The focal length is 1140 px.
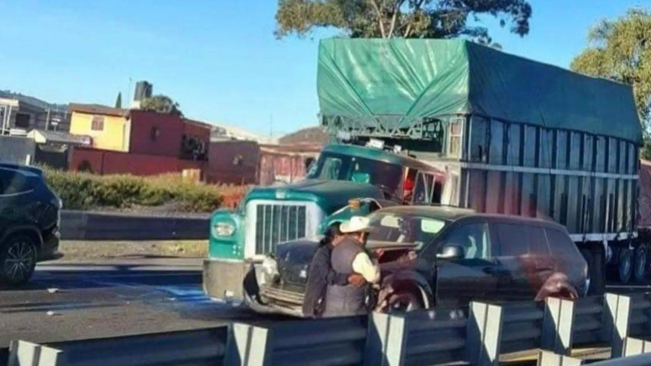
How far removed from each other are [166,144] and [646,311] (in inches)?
2208

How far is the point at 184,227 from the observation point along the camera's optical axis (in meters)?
25.3

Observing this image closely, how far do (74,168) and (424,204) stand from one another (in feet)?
140

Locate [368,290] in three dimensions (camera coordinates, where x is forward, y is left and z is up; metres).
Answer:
(9.72, -0.37, -0.92)

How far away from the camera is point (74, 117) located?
72.1 meters

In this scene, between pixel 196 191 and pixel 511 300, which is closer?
pixel 511 300

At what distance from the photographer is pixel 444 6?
4678cm

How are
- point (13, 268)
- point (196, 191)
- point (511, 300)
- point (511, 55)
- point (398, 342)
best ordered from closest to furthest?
point (398, 342)
point (511, 300)
point (13, 268)
point (511, 55)
point (196, 191)

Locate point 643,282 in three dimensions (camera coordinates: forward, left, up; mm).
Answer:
(26738, -7461, -2327)

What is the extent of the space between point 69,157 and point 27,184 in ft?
134

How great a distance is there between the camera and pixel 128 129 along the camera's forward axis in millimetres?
64204

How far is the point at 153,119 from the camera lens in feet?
214

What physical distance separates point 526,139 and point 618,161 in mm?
5071

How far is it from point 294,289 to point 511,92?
326 inches

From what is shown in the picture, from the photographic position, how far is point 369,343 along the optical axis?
762 cm

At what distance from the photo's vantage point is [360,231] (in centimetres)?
976

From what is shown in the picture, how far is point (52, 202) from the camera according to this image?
56.0ft

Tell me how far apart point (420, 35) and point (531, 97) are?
2465 cm

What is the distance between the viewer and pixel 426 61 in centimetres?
1884

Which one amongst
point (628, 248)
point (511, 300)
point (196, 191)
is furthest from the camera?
point (196, 191)

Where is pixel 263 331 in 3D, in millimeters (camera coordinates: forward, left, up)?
(6333, 347, -825)

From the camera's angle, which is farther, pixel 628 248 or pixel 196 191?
pixel 196 191

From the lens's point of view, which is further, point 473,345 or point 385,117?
point 385,117
